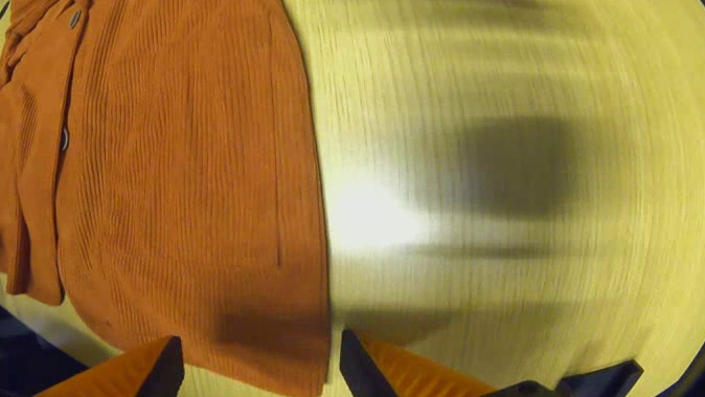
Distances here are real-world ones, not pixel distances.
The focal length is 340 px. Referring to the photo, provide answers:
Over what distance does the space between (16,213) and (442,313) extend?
368mm

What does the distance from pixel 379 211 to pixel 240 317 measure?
90 millimetres

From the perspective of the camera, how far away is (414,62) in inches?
5.63

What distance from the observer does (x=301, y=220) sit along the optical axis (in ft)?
0.493

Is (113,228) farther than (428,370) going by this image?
Yes

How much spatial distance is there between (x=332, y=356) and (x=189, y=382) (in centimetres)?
10.9

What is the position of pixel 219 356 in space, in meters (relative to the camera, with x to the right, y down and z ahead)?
(-0.066, 0.099, 0.153)

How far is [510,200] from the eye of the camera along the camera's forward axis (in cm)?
13.5

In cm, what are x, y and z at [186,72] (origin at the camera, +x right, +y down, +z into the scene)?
(-9.0, -8.2, 16.1)

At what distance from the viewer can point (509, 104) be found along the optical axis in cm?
13.3

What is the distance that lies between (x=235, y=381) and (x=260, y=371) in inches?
1.32

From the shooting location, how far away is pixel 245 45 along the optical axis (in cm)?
15.3

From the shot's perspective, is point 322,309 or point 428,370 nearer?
point 428,370

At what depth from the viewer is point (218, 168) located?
6.16 inches

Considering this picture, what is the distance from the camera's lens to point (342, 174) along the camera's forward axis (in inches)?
5.94

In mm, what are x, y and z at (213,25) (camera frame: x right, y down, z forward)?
(-73, -114, 158)

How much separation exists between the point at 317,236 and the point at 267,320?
2.11 inches

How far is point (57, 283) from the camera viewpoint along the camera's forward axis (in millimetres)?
192

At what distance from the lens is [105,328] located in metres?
0.167

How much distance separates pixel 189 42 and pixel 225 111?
6.2 cm

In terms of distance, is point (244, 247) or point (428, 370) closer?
point (428, 370)
